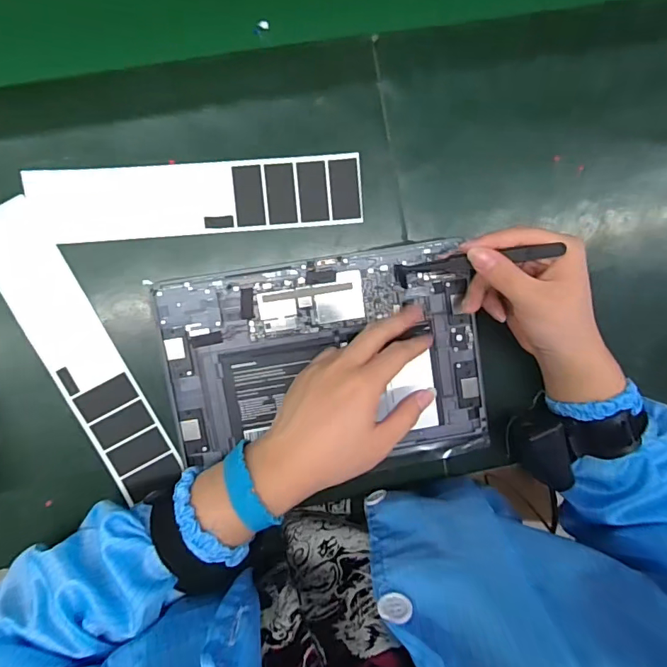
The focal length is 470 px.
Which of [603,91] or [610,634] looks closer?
[610,634]

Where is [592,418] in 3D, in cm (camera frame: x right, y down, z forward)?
(20.5, 6.7, 36.9)

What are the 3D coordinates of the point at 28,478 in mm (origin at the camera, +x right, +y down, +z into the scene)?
(-262, 124, 400)

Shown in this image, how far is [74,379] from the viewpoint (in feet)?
1.293

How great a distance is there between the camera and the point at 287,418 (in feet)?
1.074

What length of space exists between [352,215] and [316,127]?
0.077 meters

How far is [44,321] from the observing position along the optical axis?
0.388 metres

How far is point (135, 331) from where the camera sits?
39.4 centimetres

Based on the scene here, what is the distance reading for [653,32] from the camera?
0.404 meters

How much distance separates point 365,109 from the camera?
390mm

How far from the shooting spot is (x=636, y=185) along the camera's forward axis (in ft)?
1.376

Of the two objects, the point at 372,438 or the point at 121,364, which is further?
the point at 121,364

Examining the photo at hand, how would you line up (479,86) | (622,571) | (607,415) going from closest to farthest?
(622,571) → (607,415) → (479,86)

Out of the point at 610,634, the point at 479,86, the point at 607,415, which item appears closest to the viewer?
the point at 610,634

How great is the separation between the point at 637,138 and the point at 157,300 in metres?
0.437

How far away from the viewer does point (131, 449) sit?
1.327ft

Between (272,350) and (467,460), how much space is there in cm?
21.1

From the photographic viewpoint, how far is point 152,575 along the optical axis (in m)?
0.303

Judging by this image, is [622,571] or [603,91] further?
[603,91]

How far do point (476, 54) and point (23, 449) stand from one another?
51.4 centimetres

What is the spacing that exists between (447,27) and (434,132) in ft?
0.271

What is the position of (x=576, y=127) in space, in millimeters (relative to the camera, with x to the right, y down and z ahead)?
(214, -182, 411)

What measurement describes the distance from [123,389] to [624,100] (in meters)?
0.505
